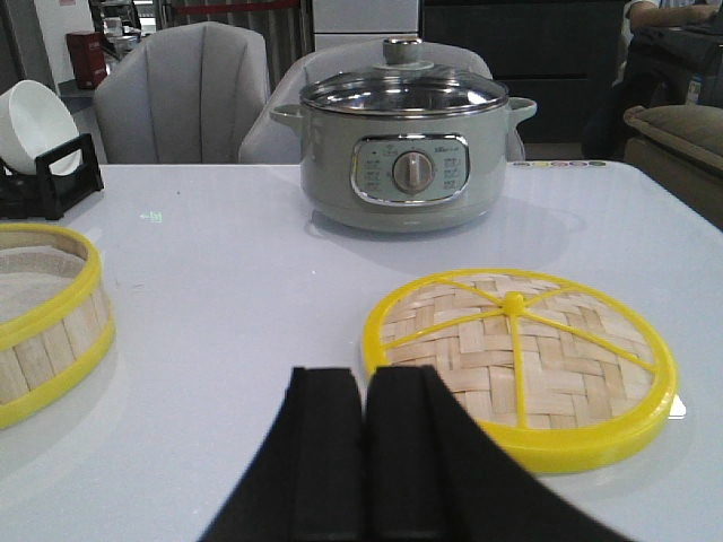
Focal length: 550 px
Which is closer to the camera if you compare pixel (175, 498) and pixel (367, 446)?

pixel (367, 446)

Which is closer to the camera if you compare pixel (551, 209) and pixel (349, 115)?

pixel (349, 115)

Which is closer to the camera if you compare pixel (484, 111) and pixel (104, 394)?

pixel (104, 394)

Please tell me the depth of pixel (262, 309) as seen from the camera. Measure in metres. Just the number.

0.490

